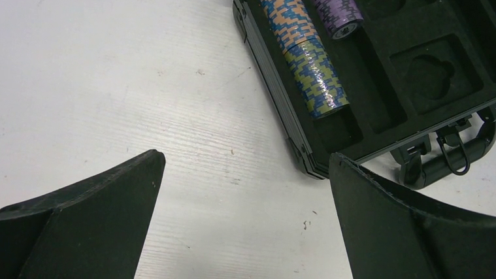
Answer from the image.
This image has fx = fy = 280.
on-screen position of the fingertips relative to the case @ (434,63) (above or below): below
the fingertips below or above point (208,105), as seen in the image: below
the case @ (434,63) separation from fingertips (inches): 11.0
